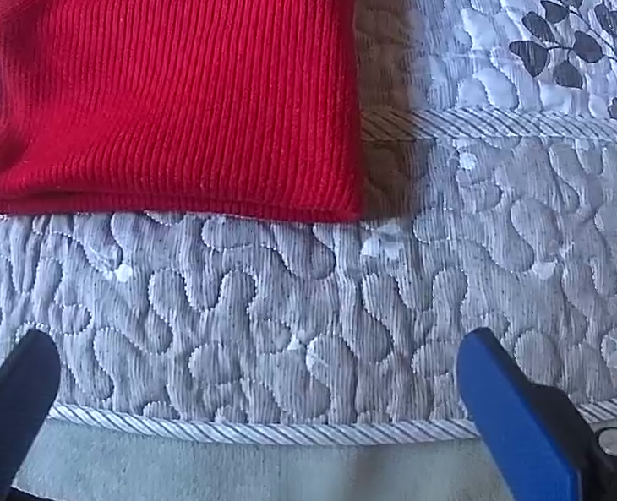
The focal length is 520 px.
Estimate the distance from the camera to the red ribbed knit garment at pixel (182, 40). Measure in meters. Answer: 0.248
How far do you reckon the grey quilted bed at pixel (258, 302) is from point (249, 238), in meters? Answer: 0.032
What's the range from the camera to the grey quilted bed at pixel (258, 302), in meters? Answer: 0.249
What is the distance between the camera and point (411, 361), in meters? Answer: 0.244
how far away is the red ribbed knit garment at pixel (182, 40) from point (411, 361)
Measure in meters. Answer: 0.198
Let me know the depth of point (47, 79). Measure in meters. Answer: 0.260
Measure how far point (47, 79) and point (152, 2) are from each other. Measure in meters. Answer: 0.076
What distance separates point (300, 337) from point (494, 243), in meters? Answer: 0.106
